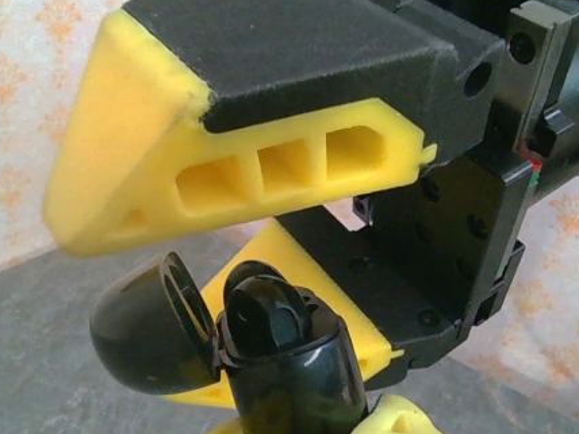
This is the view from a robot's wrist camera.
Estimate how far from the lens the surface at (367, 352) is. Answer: 13.5 cm.
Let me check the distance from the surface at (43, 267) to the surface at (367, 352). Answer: 62.1 cm.
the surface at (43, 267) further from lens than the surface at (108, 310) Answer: Yes.
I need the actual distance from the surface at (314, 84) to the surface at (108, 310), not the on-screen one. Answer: 4.6 cm.
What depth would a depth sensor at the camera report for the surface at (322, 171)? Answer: 8.5 cm.
